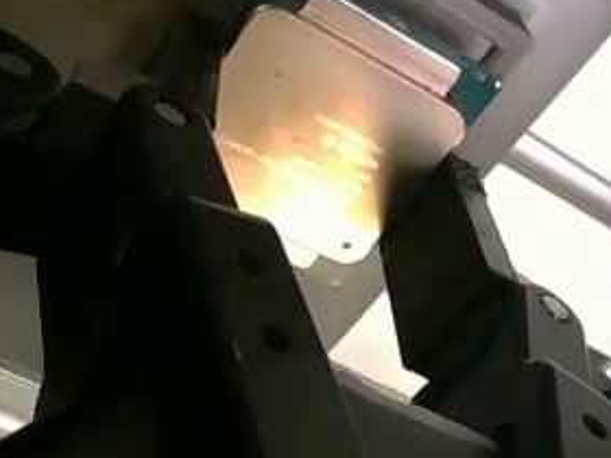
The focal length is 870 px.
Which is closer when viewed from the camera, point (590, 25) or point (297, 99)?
point (297, 99)

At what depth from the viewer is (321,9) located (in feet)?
0.431

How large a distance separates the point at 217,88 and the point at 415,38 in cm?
3.3

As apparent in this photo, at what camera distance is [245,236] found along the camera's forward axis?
9.1 cm

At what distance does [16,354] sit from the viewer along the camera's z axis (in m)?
0.212

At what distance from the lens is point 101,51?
0.540 ft

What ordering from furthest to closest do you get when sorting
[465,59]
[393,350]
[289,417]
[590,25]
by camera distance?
[393,350]
[590,25]
[465,59]
[289,417]

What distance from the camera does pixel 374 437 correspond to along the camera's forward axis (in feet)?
0.278

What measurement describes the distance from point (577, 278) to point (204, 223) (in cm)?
14.5

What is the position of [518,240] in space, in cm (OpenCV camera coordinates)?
(5.0, 0.3, 20.4)

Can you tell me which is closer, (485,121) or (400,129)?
(400,129)

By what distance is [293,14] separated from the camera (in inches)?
5.14

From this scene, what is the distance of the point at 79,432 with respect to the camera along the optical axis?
0.073 meters

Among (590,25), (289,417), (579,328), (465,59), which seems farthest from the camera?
(590,25)

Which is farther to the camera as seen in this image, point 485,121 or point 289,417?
point 485,121

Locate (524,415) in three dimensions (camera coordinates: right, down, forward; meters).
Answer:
(0.024, 0.020, 0.098)

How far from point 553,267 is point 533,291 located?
0.091m

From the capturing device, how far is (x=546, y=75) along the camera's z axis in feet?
0.556

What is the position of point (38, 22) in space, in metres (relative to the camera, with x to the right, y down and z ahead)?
(-0.051, -0.039, 0.161)

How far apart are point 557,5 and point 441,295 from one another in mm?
64

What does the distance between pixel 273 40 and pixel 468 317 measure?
0.051 m

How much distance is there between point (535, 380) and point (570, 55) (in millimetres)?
88

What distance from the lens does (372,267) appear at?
197 mm
